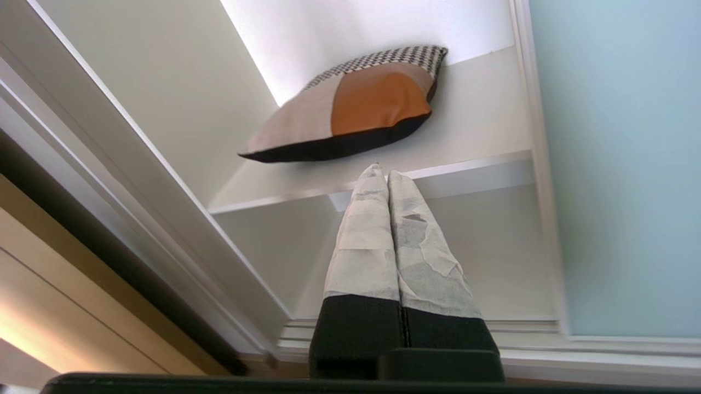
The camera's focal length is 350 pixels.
1. How much is the width of the tan-brown material at column 380, row 93?
A) 0.17 meters B) 0.07 meters C) 0.11 meters
A
2. From the camera, how far is the cushion at column 361, row 107?
A) 0.62 meters B) 0.14 meters C) 0.06 meters D) 0.29 meters
A
